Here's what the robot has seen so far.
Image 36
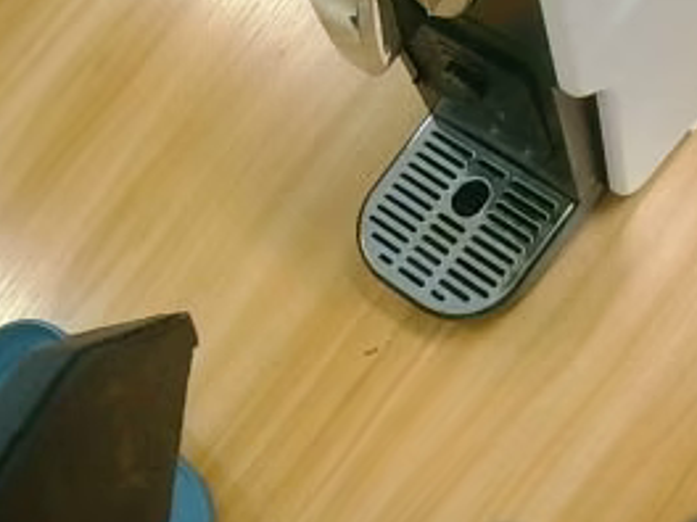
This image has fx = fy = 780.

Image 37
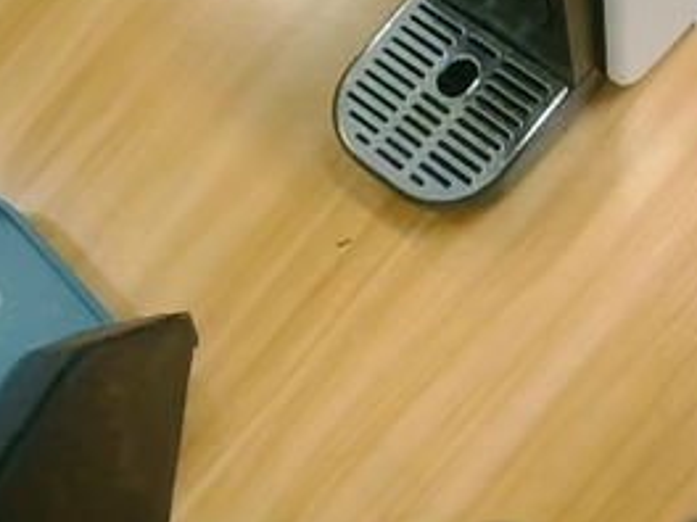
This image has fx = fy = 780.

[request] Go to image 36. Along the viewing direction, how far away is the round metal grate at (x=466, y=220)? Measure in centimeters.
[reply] around 34.4 cm
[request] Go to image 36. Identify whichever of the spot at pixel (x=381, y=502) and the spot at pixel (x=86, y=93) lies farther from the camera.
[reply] the spot at pixel (x=86, y=93)
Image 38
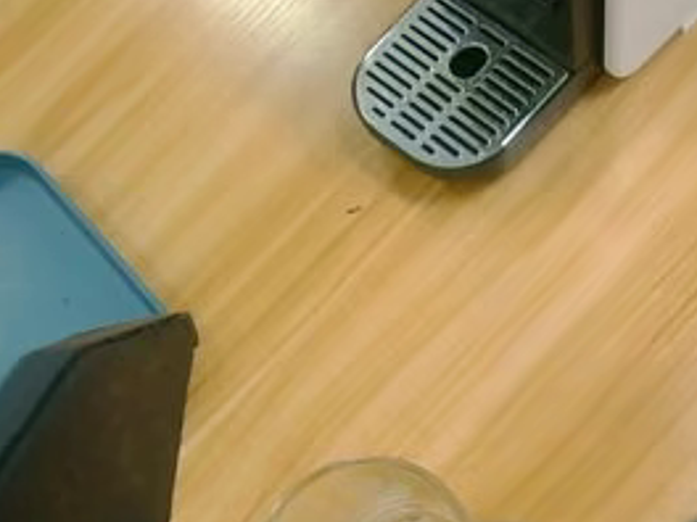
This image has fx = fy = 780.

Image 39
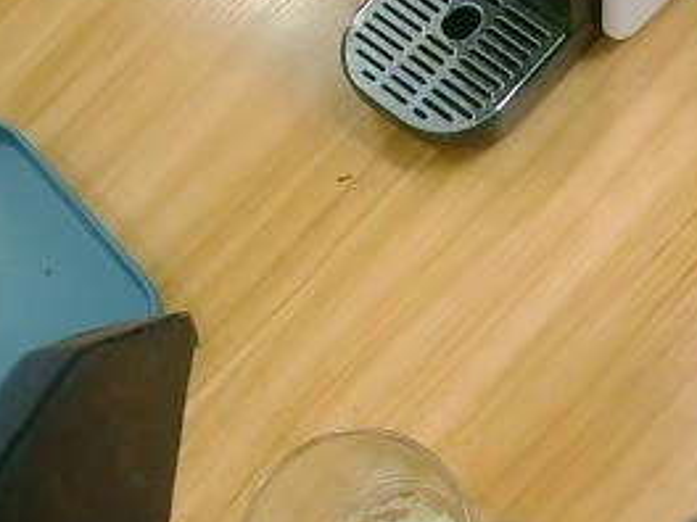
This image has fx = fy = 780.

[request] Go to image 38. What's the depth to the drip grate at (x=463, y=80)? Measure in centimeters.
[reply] around 36.0 cm
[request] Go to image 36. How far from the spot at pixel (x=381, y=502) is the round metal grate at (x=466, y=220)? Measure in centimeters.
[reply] around 13.0 cm
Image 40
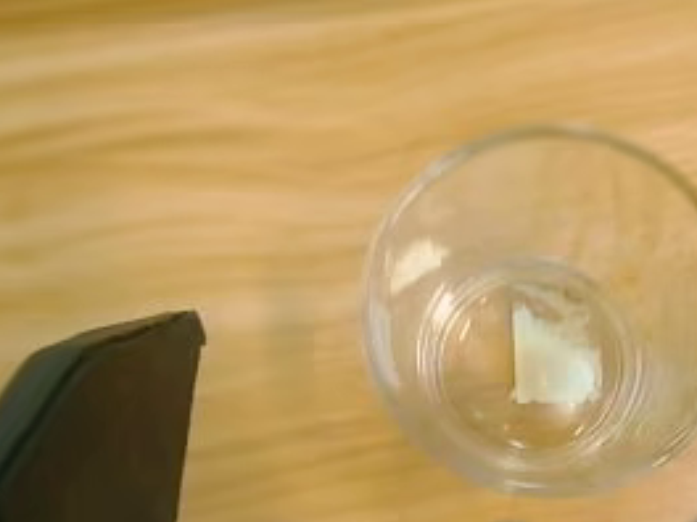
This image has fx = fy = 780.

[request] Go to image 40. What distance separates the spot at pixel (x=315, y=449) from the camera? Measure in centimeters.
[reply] around 22.5 cm
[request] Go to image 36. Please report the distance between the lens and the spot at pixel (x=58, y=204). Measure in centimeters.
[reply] around 46.3 cm
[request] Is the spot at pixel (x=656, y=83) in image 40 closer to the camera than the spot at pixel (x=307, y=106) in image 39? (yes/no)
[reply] yes
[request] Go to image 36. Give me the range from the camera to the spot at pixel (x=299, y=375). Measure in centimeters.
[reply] around 37.6 cm
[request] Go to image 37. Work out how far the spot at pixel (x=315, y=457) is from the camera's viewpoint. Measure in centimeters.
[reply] around 32.5 cm
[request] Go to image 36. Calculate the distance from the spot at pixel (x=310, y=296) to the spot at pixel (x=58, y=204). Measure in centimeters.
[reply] around 15.9 cm
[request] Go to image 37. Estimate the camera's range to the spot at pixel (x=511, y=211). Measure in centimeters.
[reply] around 33.1 cm
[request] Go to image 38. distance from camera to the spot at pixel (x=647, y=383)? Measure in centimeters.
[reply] around 30.6 cm
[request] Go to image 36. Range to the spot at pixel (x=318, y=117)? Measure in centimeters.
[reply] around 42.2 cm
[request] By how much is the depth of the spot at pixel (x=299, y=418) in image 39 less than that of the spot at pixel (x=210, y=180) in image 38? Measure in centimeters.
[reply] 7.5 cm
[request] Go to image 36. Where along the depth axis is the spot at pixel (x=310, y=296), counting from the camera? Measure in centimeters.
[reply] around 38.8 cm
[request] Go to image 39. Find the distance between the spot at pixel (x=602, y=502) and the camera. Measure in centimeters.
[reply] around 28.3 cm
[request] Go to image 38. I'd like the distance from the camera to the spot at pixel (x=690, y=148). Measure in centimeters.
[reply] around 34.3 cm
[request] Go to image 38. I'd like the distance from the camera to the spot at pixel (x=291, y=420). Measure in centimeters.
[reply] around 34.6 cm
